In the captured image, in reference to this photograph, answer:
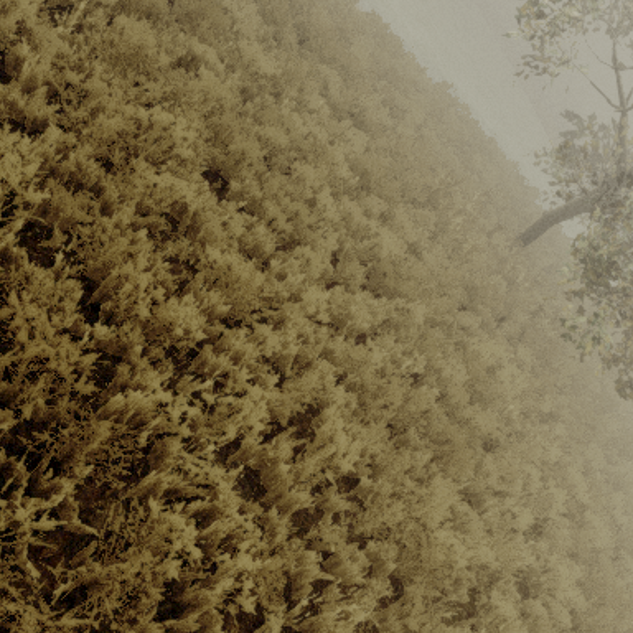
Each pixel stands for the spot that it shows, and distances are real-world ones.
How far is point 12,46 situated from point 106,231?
221 centimetres

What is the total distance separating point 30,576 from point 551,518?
7178 millimetres

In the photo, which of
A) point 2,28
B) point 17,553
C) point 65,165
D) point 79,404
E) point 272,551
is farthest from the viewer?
point 2,28

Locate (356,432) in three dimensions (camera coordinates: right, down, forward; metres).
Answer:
(0.47, 1.26, 5.66)

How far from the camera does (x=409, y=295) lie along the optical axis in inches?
315

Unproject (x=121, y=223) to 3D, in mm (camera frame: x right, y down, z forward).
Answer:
(-1731, -839, 5117)

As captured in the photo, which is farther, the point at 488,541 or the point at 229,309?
the point at 488,541

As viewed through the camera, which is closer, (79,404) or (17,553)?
(17,553)

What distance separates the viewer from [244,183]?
22.1 ft

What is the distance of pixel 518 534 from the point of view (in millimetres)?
6595

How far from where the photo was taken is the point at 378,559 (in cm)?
515

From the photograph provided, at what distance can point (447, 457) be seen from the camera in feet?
20.8

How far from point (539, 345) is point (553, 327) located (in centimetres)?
68

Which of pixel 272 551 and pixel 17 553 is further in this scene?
pixel 272 551

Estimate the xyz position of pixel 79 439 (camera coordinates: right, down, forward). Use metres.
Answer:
(-1.68, 0.90, 4.08)

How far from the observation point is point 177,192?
551cm

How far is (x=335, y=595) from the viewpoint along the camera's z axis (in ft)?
15.0

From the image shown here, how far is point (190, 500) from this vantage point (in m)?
4.36

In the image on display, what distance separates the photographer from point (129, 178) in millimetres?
5379

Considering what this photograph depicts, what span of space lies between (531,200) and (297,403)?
18168 mm

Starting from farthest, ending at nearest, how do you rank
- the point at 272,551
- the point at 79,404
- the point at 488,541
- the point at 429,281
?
the point at 429,281, the point at 488,541, the point at 272,551, the point at 79,404

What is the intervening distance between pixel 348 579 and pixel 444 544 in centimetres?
116
